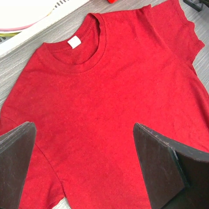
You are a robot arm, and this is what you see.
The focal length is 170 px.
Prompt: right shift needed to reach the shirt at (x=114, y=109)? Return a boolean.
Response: true

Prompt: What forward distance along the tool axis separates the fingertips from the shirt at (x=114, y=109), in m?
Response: 0.169 m

